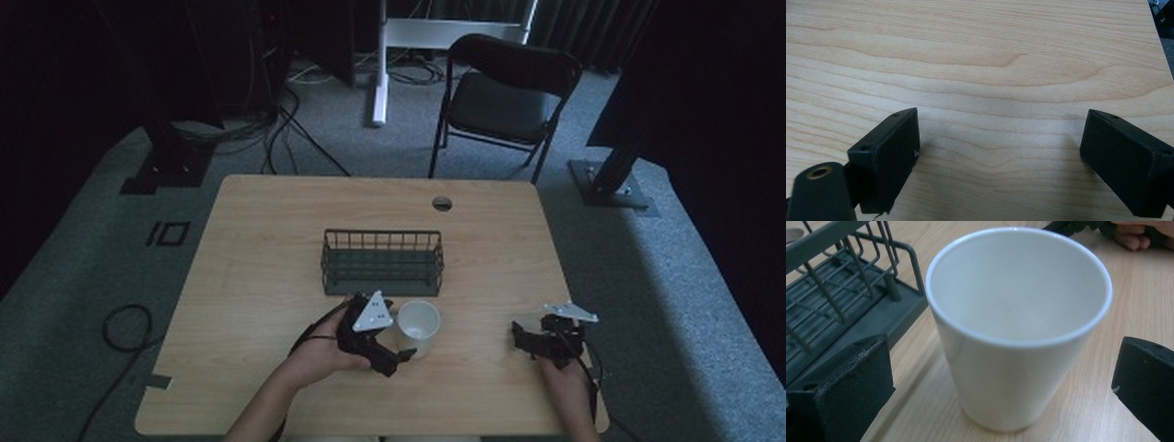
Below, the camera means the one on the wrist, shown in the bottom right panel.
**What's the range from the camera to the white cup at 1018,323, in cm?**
Roughly 14.6 cm.

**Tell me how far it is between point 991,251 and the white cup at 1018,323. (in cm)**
Roughly 4.8 cm.

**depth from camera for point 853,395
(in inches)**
Roughly 2.6 in.

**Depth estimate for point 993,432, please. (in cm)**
Roughly 15.2 cm.

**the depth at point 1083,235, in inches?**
Roughly 12.1 in.

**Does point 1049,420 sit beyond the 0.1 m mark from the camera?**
Yes.

